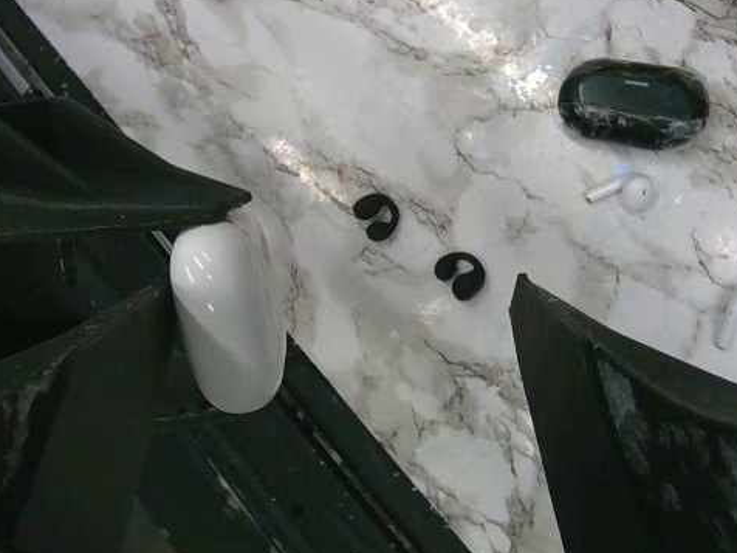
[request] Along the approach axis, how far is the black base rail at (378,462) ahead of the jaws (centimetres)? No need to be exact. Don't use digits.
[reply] Four centimetres.
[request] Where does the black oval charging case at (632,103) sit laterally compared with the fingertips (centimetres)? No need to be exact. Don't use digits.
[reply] Right: thirteen centimetres.
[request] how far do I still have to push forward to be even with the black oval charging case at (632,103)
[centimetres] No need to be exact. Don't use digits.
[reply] Fourteen centimetres.
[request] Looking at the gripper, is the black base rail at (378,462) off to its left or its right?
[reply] Right.
